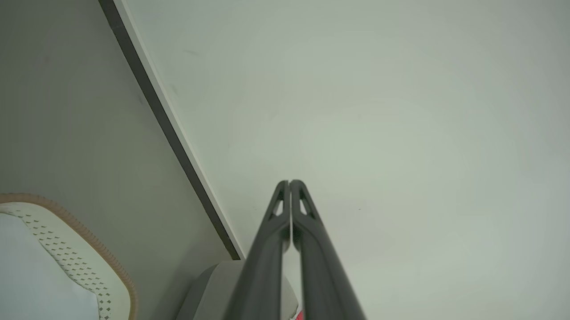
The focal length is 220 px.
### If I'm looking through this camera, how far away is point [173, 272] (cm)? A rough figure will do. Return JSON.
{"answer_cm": 61}

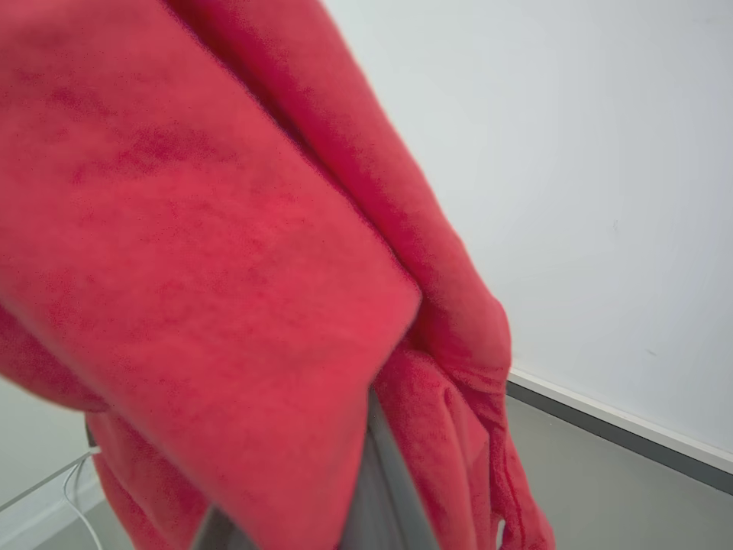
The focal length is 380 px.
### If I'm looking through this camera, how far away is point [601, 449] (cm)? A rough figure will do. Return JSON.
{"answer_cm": 60}

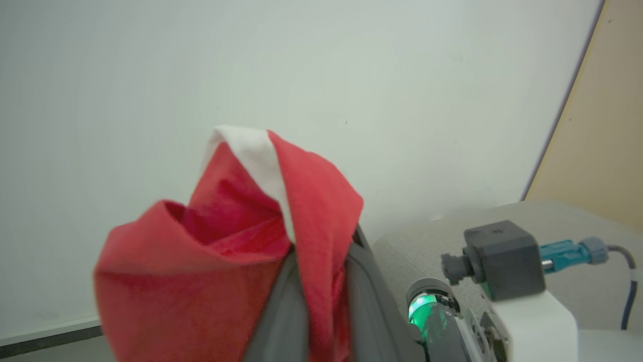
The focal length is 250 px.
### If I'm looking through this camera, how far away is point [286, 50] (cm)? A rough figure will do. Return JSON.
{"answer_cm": 56}

